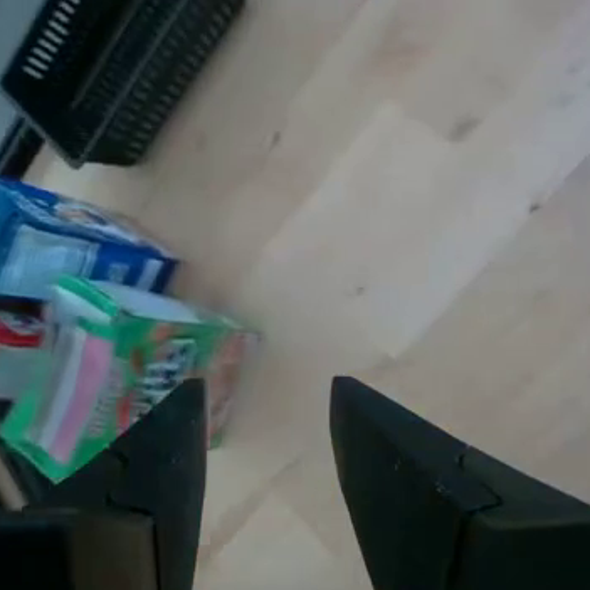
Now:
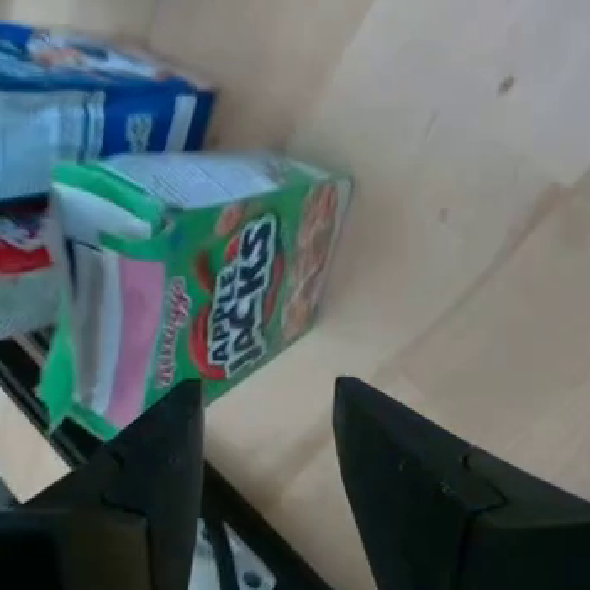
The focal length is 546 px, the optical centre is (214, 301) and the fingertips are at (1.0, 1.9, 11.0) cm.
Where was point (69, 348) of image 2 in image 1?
[36, 395]
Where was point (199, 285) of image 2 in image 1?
[133, 369]
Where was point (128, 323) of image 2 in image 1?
[81, 381]
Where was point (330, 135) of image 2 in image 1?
[250, 306]
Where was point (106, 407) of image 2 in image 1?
[50, 444]
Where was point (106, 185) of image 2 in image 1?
[87, 291]
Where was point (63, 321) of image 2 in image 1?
[37, 376]
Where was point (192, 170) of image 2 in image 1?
[145, 298]
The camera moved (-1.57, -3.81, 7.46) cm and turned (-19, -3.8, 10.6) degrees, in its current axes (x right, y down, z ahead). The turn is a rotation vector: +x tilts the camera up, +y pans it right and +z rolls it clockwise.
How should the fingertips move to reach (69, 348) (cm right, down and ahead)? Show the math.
In image 1: (36, 395)
Lens distortion: small
With the camera's turn undone = (36, 395) rotated by (19, 3.8, -10.6) degrees = (80, 240)
Shift in y = 240 − 348 = -108 px
Pixels from centre = 240 − 301 = -61 px
Depth = (focal length × move down − pixels from centre × move ahead) / shift = (546 × (-3.81) − (-61) × 7.46) / (-108) = (-2080.26 − (-455.06)) / (-108) = -1625.2 / (-108) = 15.0 cm
Right of the camera = (x − centre x) × depth / focal length = (69 − 214) × 15.0 / 546 = -4.0 cm
Down from the camera = (y − centre y) × depth / focal length = (348 − 301) × 15.0 / 546 = 1.3 cm
Offset = (right, down, depth) − fingertips = (-4.0, 1.3, 15.0) − (1.0, 1.9, 11.0) = (-5.0, -0.6, 4.0) cm
Between the fingers? no
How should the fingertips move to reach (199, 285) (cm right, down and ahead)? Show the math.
In image 1: (133, 369)
Lens distortion: small
With the camera's turn undone = (133, 369) rotated by (19, 3.8, -10.6) degrees = (166, 198)
Shift in y = 198 − 285 = -87 px
Pixels from centre = 198 − 301 = -103 px
Depth = (focal length × move down − pixels from centre × move ahead) / shift = (546 × (-3.81) − (-103) × 7.46) / (-87) = (-2080.26 − (-768.38)) / (-87) = -1311.88 / (-87) = 15.1 cm
Right of the camera = (x − centre x) × depth / focal length = (199 − 214) × 15.1 / 546 = -0.4 cm
Down from the camera = (y − centre y) × depth / focal length = (285 − 301) × 15.1 / 546 = -0.4 cm
Offset = (right, down, depth) − fingertips = (-0.4, -0.4, 15.1) − (1.0, 1.9, 11.0) = (-1.4, -2.3, 4.1) cm
Between the fingers? no
